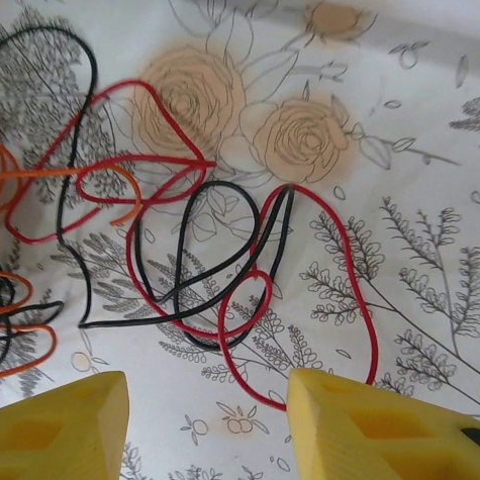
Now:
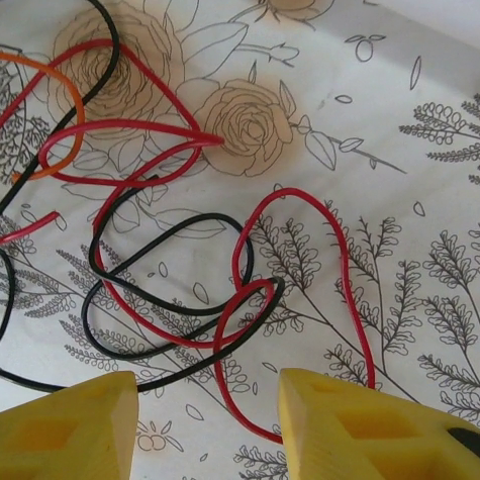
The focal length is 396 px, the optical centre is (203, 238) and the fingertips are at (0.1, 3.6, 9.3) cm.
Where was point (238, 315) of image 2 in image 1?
[310, 307]
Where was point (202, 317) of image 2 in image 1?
[277, 311]
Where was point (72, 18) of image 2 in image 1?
[147, 65]
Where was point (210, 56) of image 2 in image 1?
[267, 81]
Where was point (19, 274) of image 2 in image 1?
[118, 282]
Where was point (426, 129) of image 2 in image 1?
[478, 122]
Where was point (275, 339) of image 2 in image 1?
[346, 327]
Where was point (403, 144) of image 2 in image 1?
[455, 138]
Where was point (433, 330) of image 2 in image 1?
out of view
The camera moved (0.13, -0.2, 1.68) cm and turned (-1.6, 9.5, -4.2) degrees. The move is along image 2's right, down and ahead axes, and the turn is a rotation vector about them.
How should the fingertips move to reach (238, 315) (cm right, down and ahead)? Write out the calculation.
In image 1: (310, 307)
Lens distortion: small
Corrected for the turn = (310, 307) rotated by (1.6, -9.5, 4.2) degrees = (237, 299)
Shift in y = 299 − 315 = -16 px
Pixels from centre = 299 − 238 = 61 px
Depth = (focal length × move down − pixels from centre × move ahead) / shift = (396 × (-0.2) − 61 × 1.68) / (-16) = (-79.2 − 102.48) / (-16) = -181.68 / (-16) = 11.4 cm
Right of the camera = (x − centre x) × depth / focal length = (238 − 203) × 11.4 / 396 = 1.0 cm
Down from the camera = (y − centre y) × depth / focal length = (315 − 238) × 11.4 / 396 = 2.2 cm
Offset = (right, down, depth) − fingertips = (1.0, 2.2, 11.4) − (0.1, 3.6, 9.3) = (0.9, -1.4, 2.1) cm
Between the fingers? no
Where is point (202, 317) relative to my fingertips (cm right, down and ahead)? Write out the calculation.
In image 1: (277, 311)
Lens distortion: small
Corrected for the turn = (277, 311) rotated by (1.6, -9.5, 4.2) degrees = (205, 301)
Shift in y = 301 − 317 = -16 px
Pixels from centre = 301 − 238 = 63 px
Depth = (focal length × move down − pixels from centre × move ahead) / shift = (396 × (-0.2) − 63 × 1.68) / (-16) = (-79.2 − 105.84) / (-16) = -185.04 / (-16) = 11.6 cm
Right of the camera = (x − centre x) × depth / focal length = (202 − 203) × 11.6 / 396 = 0.0 cm
Down from the camera = (y − centre y) × depth / focal length = (317 − 238) × 11.6 / 396 = 2.3 cm
Offset = (right, down, depth) − fingertips = (0.0, 2.3, 11.6) − (0.1, 3.6, 9.3) = (-0.1, -1.3, 2.3) cm
Between the fingers? no
